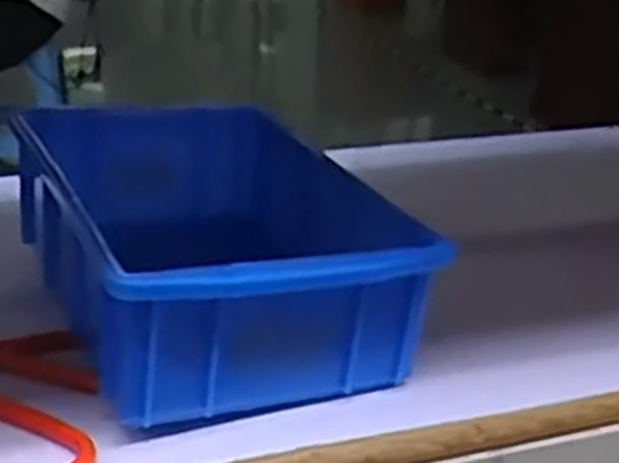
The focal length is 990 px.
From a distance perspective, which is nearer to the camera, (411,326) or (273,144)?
(411,326)

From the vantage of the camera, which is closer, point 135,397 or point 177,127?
point 135,397

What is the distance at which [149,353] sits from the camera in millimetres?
339

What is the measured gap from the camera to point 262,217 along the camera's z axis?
1.664 feet

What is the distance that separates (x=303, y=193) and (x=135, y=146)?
95 mm

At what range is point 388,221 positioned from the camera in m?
0.415

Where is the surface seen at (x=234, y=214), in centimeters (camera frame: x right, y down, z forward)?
(-3.9, -0.9, 52.0)

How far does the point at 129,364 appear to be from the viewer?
34.3 centimetres

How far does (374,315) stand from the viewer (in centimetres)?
37.5

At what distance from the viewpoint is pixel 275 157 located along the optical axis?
50.8 centimetres

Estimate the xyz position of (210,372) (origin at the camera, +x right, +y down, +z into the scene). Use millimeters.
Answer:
(-35, 50, 351)

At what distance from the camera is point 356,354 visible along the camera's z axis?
0.380 metres

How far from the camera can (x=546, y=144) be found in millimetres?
767

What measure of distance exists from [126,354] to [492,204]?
586mm

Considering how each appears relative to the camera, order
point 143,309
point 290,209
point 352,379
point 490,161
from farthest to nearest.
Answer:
point 490,161 > point 290,209 > point 352,379 > point 143,309

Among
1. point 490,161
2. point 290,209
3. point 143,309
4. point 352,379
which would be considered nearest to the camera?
point 143,309

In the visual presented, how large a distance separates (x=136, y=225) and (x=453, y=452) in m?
0.224

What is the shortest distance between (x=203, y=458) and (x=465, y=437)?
175 mm

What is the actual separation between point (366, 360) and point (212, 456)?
0.518 feet

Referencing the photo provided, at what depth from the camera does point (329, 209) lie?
45.9 centimetres

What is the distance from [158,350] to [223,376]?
0.093 ft

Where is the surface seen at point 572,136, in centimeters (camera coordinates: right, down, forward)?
(19.5, -7.1, 73.8)

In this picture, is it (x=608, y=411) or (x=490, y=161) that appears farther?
(x=490, y=161)
